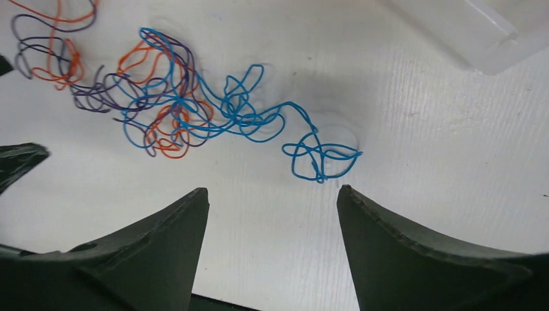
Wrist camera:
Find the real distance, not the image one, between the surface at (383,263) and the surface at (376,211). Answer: 2.1 cm
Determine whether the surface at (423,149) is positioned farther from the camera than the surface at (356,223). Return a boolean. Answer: True
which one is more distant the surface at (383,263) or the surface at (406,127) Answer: The surface at (406,127)
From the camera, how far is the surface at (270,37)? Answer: 22.8 cm
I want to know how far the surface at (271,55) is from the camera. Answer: 23.1 cm
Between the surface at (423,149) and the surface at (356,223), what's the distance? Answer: 14.1 cm
